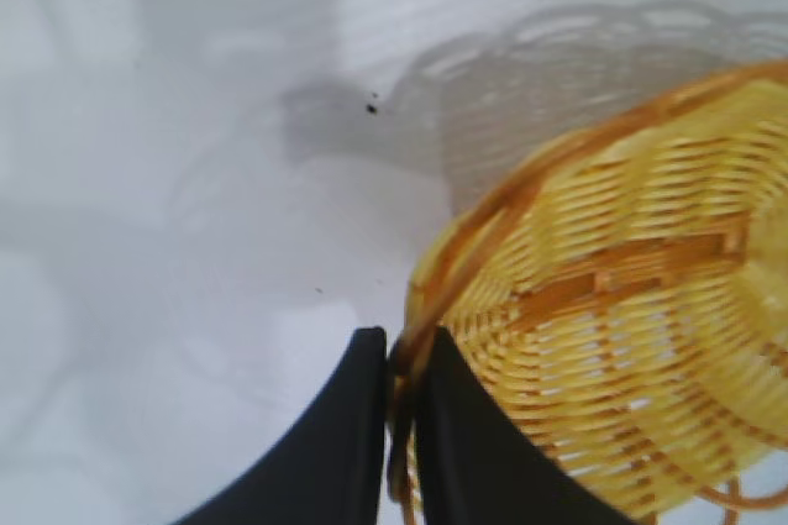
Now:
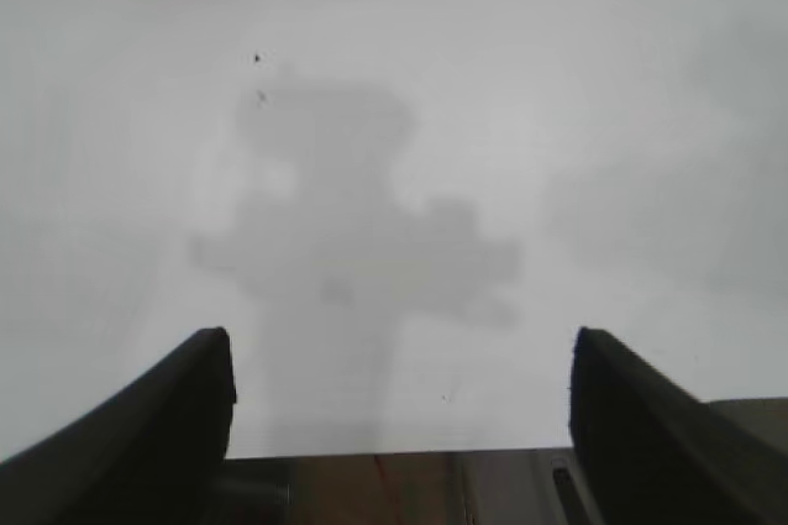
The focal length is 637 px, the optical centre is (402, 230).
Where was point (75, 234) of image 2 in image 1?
out of view
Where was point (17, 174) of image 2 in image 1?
out of view
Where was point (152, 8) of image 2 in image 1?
out of view
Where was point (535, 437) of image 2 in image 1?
out of view
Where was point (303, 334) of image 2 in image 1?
out of view
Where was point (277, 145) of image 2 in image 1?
out of view
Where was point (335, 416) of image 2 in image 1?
out of view
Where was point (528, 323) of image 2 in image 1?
out of view
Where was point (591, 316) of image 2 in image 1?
out of view
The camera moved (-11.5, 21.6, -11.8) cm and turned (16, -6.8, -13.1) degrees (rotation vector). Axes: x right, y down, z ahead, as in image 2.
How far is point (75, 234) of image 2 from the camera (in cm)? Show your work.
Same point in image 1: out of view, so can't triangulate
Depth by eye ≈ 35.2 cm
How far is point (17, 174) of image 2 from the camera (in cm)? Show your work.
Same point in image 1: out of view, so can't triangulate
Depth by eye ≈ 34.9 cm
